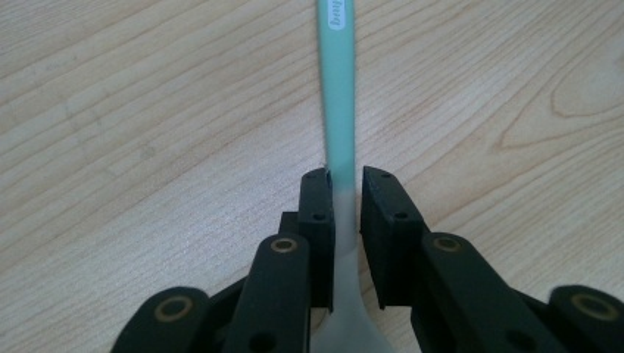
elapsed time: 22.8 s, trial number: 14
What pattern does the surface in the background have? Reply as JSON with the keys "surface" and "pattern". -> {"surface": "light tan tabletop", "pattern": "wood grain"}
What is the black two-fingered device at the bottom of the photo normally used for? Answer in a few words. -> Gripping and picking up objects
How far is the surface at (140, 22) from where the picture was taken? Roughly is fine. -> roughly 14 cm
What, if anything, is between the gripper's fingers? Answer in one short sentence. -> A long utensil with a teal handle and a whitish lower end is between the fingers.
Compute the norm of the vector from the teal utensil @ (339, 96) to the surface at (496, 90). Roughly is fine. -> roughly 7 cm
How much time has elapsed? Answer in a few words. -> 22.8 s
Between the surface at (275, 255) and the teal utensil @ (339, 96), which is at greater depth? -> the teal utensil @ (339, 96)
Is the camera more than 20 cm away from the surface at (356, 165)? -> no
